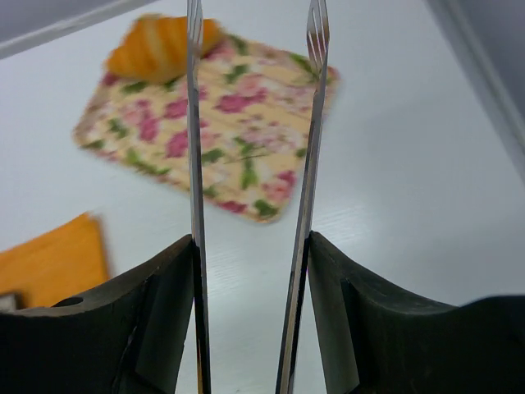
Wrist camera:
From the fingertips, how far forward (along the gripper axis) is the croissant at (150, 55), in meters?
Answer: 0.298 m.
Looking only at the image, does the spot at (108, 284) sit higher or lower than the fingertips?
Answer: Lower.
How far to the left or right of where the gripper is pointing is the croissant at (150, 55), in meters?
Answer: 0.129 m to the left.
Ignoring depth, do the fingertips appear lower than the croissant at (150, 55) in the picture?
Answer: Yes.
